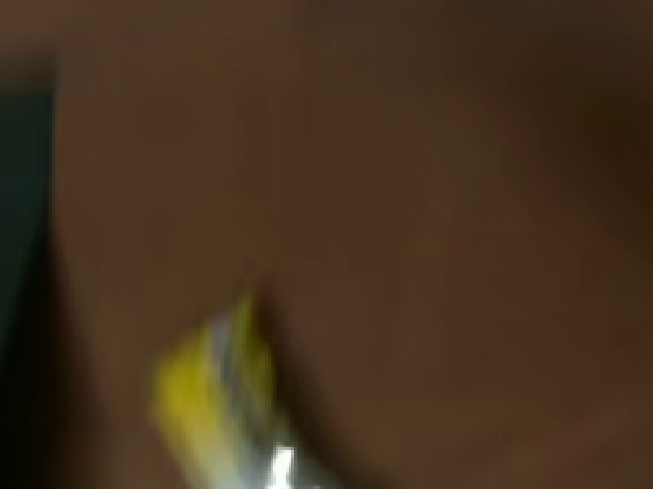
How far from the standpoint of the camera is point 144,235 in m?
0.399

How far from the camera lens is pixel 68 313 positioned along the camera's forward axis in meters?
0.392

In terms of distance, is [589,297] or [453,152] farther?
[453,152]

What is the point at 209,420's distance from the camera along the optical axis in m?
0.369

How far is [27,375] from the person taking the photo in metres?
0.386

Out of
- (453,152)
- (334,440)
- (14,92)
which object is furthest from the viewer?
(14,92)

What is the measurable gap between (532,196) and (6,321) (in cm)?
23.3

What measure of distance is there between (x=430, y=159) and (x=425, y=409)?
0.378ft

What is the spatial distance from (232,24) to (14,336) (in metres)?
0.182

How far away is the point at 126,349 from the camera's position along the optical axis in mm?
384

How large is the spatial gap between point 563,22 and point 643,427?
0.197m

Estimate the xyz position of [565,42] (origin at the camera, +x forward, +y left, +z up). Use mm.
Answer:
(404, -118, 99)

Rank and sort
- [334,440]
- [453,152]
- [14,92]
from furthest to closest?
[14,92] → [453,152] → [334,440]

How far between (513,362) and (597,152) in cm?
10.8

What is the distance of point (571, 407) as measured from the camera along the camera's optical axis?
1.172 ft

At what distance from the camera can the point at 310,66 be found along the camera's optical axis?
0.414 m

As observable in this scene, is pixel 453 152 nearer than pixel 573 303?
No

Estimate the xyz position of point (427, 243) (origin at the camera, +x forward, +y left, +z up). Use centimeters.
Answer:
(38.4, -4.7, 0.1)

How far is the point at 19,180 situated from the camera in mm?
411

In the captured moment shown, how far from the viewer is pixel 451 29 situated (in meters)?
0.412

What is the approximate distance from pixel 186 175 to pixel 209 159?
13 mm

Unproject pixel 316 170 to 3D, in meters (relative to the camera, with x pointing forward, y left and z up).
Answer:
(0.399, 0.004, 0.035)

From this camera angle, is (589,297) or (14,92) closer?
(589,297)
